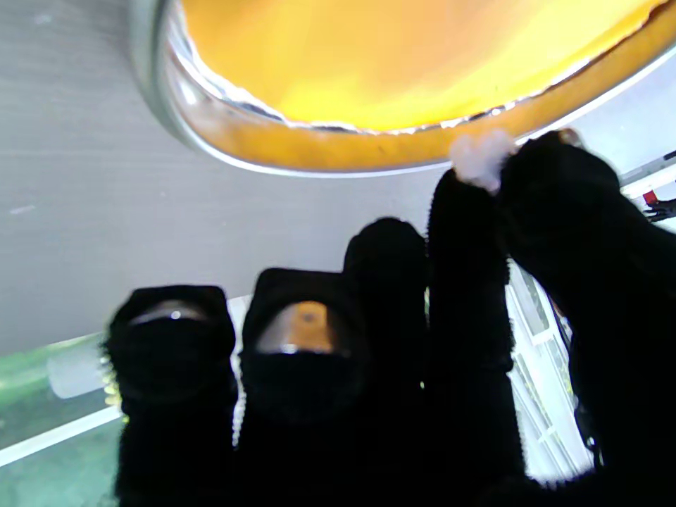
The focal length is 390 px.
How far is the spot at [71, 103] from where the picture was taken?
around 9.5cm
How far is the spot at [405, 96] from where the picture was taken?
around 15.0cm
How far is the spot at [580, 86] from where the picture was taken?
around 18.0cm
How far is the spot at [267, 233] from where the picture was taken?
around 26.9cm
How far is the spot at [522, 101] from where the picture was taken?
around 19.2cm
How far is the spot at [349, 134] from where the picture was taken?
around 15.8cm
